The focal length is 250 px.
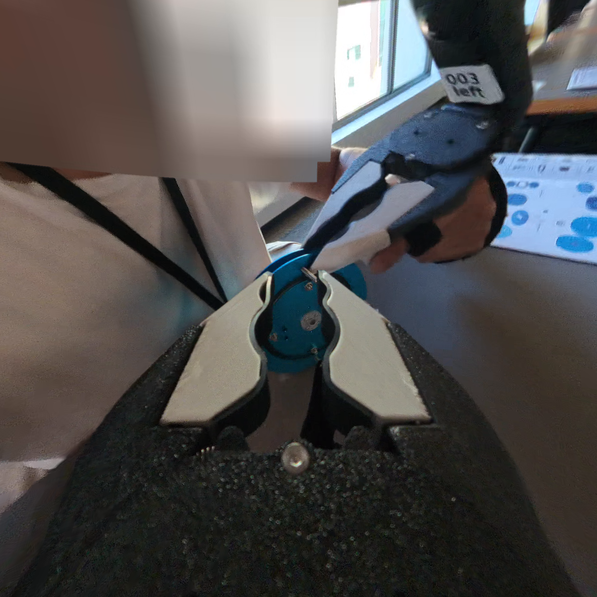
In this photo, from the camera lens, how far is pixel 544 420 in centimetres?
18.6

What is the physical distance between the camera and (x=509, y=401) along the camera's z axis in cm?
19.9

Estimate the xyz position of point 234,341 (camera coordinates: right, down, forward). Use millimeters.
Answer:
(-22, 15, 86)

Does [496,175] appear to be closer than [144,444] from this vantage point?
No

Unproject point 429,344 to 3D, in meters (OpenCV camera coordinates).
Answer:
(0.129, 0.046, 0.247)

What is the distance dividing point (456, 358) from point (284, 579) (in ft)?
0.804

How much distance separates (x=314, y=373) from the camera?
0.248 metres

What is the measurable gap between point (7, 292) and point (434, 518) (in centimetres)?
27.1

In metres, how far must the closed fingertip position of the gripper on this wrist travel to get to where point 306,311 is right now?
0.059

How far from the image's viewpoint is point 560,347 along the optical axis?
0.726 ft

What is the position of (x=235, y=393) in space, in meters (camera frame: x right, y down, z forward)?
(-0.017, 0.026, 0.069)

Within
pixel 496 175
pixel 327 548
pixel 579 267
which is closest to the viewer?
pixel 327 548

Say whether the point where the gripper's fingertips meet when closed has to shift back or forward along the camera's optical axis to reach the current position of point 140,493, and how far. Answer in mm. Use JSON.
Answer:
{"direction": "back", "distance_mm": 106}

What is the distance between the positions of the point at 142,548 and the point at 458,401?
0.074m

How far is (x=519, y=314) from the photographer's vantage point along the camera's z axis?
25.1 centimetres

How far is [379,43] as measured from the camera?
2.712m

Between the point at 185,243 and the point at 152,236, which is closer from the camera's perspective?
the point at 152,236

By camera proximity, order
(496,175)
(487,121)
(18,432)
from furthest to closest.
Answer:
(18,432)
(496,175)
(487,121)

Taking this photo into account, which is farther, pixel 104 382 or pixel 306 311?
pixel 104 382

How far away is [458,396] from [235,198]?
332mm

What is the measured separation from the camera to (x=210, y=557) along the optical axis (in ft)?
0.130

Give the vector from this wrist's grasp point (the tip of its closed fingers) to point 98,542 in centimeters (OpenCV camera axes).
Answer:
(-3.2, 5.5, -11.1)

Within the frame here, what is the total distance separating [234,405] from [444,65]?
0.223m

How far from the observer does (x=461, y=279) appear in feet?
0.977

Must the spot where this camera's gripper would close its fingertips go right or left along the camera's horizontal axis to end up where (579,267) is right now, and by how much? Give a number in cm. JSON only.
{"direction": "right", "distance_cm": 31.2}

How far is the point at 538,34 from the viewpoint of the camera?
1735 mm

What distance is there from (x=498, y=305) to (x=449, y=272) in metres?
0.065
